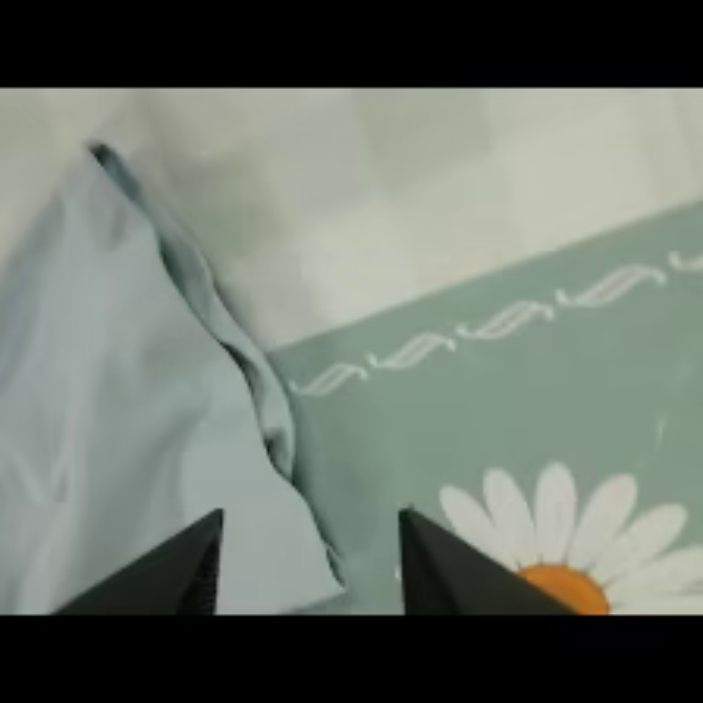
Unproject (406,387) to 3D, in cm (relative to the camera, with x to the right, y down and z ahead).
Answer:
(4.0, -0.1, 28.1)

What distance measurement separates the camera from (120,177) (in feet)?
0.986

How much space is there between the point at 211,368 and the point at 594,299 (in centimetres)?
15.5

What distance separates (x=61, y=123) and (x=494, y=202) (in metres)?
0.183

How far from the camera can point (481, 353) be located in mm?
266

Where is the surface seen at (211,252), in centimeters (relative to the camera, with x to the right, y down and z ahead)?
(-3.8, -5.7, 29.6)

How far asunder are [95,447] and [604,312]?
0.232 metres

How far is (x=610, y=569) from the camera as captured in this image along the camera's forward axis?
10.78 inches

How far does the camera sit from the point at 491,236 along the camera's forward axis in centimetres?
25.4

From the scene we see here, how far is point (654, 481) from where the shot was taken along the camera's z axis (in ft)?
0.845

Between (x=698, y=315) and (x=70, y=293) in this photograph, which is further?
(x=70, y=293)

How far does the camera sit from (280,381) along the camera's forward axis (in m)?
0.301

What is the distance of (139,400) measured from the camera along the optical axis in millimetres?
329

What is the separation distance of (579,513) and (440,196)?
129 millimetres

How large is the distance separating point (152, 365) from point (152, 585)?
0.624 feet

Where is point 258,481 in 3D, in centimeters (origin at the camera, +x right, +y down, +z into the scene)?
(-2.1, 4.0, 31.8)

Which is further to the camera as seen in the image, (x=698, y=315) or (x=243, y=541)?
(x=243, y=541)

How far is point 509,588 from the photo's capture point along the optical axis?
0.467 feet

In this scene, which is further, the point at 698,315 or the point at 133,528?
the point at 133,528

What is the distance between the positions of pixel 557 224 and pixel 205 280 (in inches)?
5.46

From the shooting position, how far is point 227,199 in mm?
287
